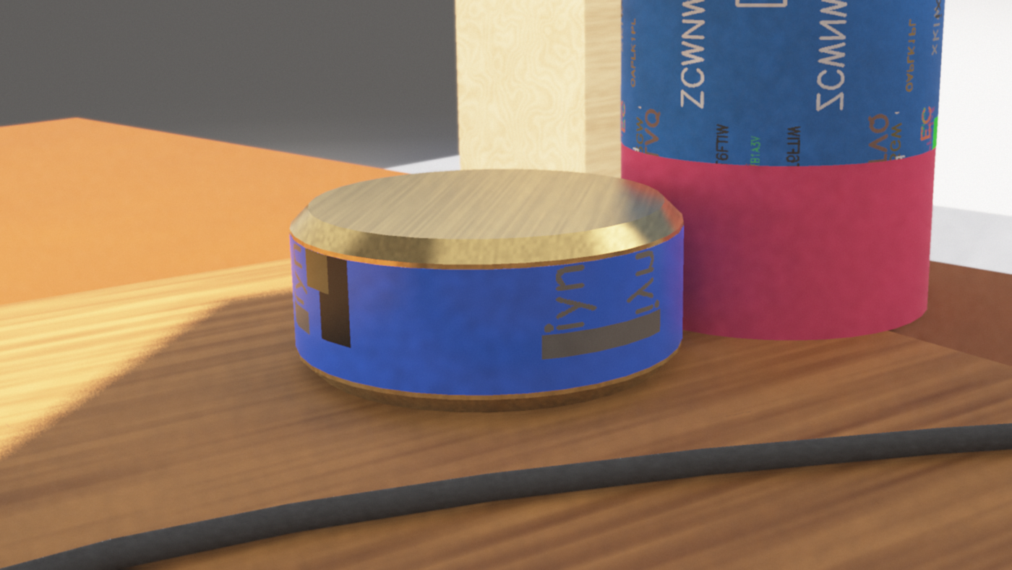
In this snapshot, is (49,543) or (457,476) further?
(457,476)

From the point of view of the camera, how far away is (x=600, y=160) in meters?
2.127

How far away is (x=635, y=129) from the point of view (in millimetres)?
337

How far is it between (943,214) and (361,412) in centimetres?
495.0

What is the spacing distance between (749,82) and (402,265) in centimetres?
9.2

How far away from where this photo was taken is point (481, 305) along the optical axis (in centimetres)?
27.1

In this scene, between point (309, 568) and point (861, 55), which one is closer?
point (309, 568)

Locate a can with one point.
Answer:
(487, 288)

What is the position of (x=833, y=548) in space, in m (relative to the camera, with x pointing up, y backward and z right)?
(-0.040, -0.219, 0.050)

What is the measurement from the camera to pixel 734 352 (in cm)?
31.6

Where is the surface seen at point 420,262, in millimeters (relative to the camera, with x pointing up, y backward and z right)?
(4, -271, -16)

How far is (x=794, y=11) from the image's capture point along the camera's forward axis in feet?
1.003

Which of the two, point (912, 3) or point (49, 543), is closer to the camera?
point (49, 543)

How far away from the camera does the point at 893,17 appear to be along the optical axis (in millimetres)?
310

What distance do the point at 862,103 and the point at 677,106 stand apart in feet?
0.133

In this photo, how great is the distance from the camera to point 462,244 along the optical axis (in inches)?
10.70

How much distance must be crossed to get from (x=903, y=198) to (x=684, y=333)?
0.058 m

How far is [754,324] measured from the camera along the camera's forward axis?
1.065 feet
